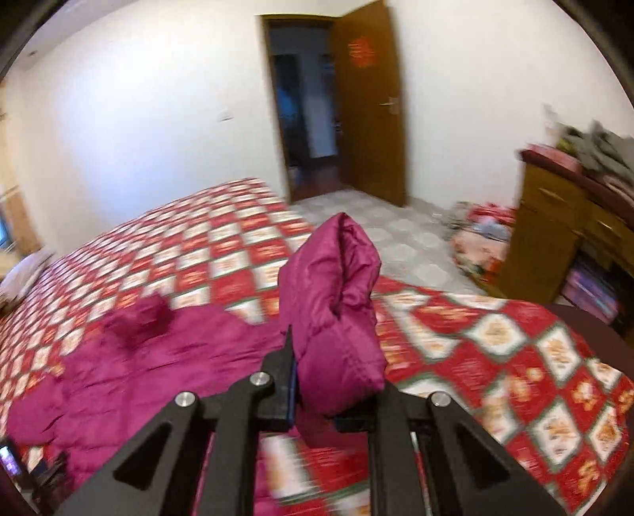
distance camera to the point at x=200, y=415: 6.1 centimetres
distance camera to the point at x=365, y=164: 219.5 centimetres
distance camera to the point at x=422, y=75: 120.0 centimetres
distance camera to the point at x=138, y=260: 61.6 centimetres
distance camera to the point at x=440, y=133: 135.9 centimetres
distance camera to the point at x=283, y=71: 275.5 centimetres
